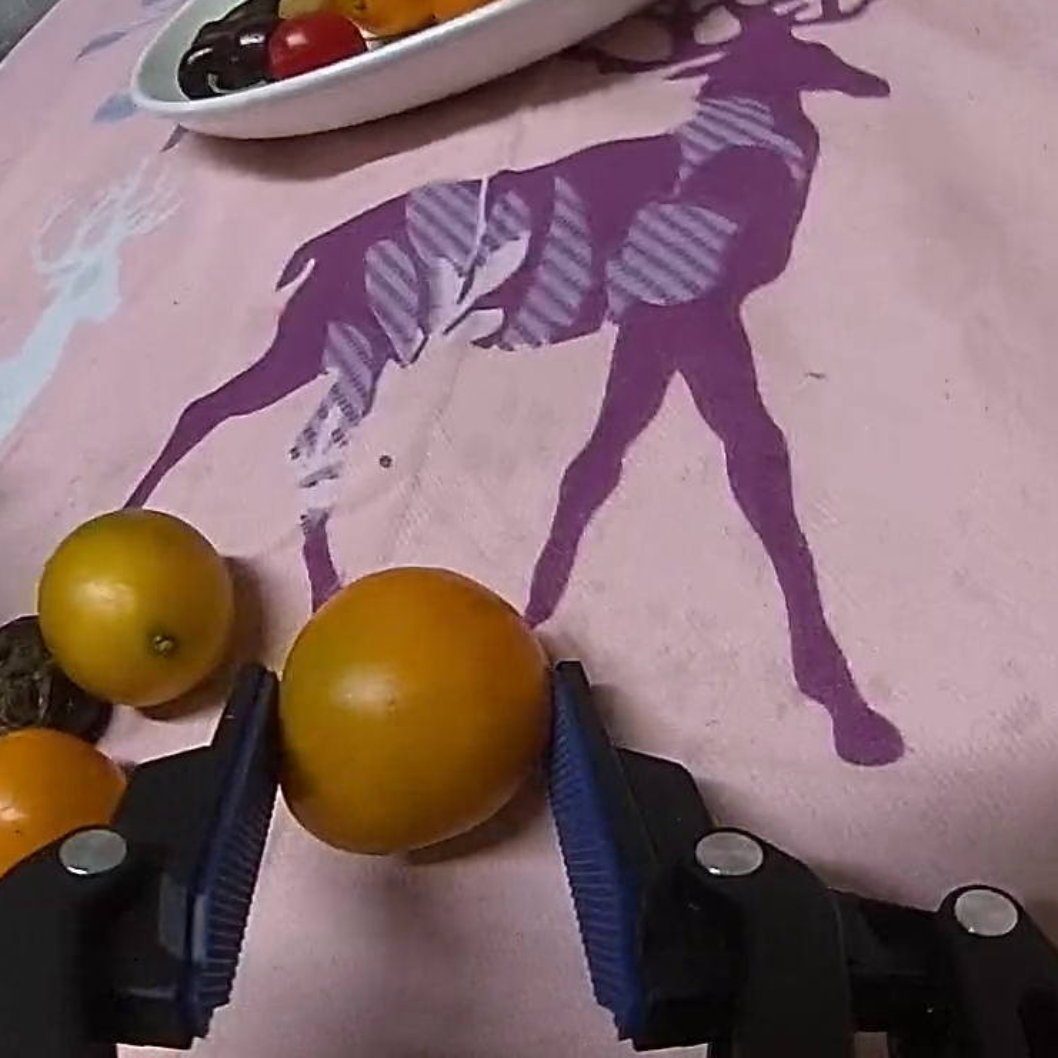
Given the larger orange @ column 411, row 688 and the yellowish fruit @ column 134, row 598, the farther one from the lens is the yellowish fruit.
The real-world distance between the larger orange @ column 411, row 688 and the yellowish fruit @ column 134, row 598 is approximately 6 centimetres.
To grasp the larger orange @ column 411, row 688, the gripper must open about 4 centimetres.
